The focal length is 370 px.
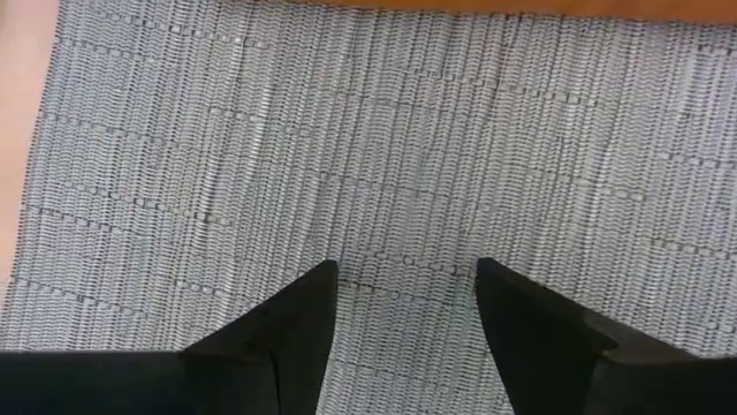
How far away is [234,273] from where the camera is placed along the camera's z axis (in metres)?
0.11

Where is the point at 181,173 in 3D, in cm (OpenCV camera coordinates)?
(-5.7, -1.1, 11.1)

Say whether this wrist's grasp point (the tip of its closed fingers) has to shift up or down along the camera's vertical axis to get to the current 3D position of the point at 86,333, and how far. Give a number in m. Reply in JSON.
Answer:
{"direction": "down", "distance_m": 0.020}

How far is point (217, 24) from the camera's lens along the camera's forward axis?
10.8cm

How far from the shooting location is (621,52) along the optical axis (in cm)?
9.7

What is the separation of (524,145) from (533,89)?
0.050 ft

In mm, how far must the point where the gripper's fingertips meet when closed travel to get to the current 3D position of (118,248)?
89

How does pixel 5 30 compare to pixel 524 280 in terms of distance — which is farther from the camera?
pixel 5 30

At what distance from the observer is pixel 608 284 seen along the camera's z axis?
0.325ft

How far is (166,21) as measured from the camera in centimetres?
11.0

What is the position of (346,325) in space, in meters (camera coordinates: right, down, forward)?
(-0.007, 0.033, 0.106)

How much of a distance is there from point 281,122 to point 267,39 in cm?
2.4

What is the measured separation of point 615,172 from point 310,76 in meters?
0.09

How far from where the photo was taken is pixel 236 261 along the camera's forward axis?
0.11 meters

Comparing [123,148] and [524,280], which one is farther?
[123,148]

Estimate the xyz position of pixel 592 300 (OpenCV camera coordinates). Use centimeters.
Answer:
(6.0, 2.5, 10.0)

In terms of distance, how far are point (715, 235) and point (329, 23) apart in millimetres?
117

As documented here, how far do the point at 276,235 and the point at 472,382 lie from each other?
0.225 ft

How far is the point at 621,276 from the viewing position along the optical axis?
9.9 cm

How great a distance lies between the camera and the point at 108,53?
0.369ft

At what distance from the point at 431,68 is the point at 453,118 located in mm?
15

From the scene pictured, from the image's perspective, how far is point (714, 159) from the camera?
96mm

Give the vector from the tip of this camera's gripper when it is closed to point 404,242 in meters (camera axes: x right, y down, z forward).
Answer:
(-0.001, -0.009, -0.005)

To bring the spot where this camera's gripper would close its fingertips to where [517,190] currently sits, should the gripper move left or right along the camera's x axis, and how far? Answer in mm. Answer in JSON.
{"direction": "right", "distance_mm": 29}
